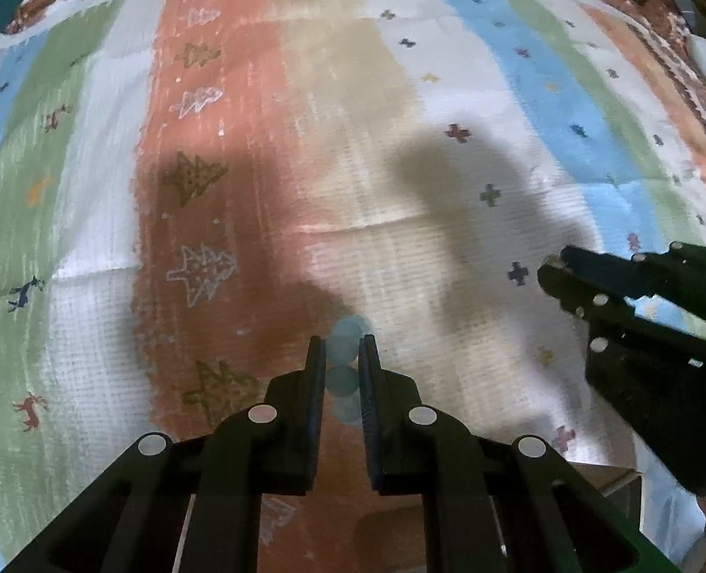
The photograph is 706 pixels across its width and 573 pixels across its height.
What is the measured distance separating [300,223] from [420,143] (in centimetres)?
10.5

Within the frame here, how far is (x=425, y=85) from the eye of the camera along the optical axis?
252 mm

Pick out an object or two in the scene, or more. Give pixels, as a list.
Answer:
- pale blue beaded bracelet (347, 377)

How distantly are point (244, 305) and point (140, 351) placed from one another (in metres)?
0.065

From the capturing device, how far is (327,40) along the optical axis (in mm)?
256

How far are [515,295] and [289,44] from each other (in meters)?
0.266

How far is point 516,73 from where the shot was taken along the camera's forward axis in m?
0.276

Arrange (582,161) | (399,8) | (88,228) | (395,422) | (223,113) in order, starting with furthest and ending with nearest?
(399,8) > (582,161) > (223,113) > (88,228) > (395,422)

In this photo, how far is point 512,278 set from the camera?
21.2 cm

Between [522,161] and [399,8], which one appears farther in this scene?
[399,8]

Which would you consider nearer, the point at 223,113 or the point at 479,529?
the point at 479,529

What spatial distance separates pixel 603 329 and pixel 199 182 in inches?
9.11

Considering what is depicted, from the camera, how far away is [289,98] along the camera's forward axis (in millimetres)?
232

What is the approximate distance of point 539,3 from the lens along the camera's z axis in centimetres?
35.7

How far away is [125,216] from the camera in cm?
18.8

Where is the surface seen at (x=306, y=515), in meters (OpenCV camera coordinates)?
(-0.022, 0.118, 0.154)

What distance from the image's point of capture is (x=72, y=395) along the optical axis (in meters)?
0.153

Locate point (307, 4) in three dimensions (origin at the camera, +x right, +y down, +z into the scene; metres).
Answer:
(-0.043, -0.277, 0.270)
